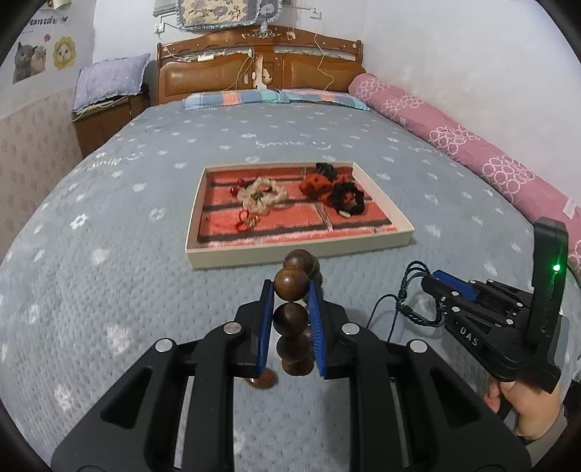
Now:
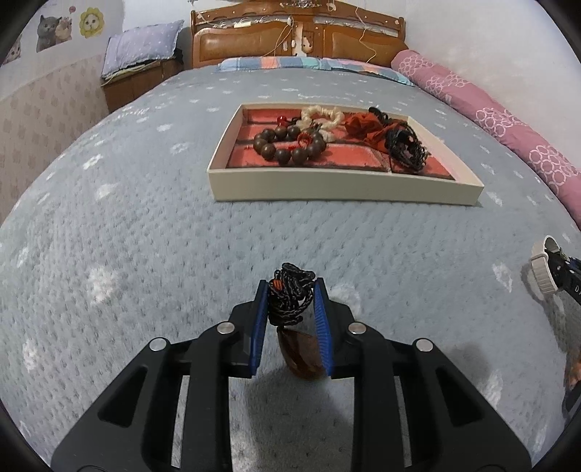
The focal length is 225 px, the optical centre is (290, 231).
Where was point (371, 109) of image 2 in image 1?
[319, 166]
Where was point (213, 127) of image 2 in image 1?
[182, 190]
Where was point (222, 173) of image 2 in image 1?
[196, 252]
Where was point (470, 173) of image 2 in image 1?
[403, 217]
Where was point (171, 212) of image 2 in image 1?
[161, 279]
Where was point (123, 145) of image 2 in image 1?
[105, 205]
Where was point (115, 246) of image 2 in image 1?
[122, 308]
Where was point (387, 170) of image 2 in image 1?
[328, 225]
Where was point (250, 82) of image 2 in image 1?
[212, 126]
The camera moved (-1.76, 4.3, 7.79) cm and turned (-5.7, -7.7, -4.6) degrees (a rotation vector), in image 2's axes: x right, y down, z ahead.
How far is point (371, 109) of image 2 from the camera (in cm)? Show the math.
In image 1: (319, 166)
Lens distortion: too large to triangulate
Estimated depth ≈ 33.2 cm
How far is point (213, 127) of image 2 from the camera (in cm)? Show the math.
In image 1: (182, 190)
Lens distortion: too large to triangulate
Estimated depth ≈ 35.2 cm
